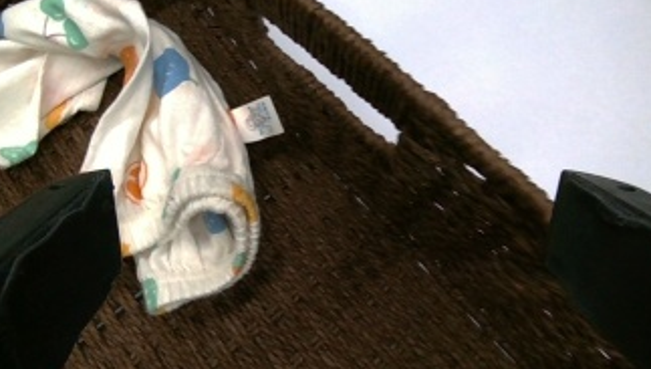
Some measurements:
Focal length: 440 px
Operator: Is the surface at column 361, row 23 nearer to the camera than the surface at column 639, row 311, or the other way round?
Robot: the surface at column 639, row 311
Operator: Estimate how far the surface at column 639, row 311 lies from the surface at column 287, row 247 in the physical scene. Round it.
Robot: 0.17 metres
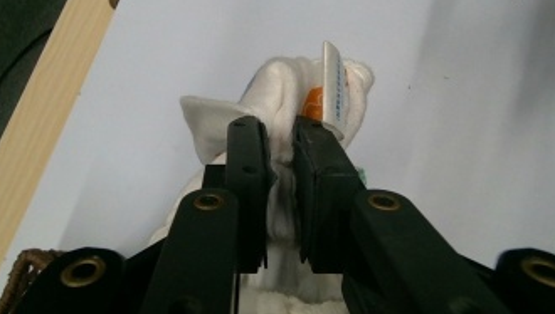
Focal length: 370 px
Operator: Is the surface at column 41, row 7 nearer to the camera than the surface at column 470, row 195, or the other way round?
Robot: the surface at column 470, row 195
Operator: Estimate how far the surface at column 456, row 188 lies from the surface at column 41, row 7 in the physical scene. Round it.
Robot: 1.55 metres
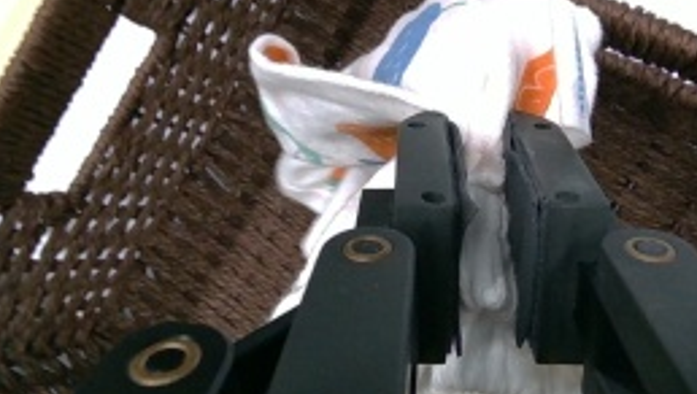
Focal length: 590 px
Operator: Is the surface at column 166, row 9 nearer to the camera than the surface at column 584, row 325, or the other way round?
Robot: the surface at column 584, row 325
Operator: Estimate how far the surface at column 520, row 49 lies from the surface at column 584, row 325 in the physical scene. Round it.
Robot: 0.08 metres
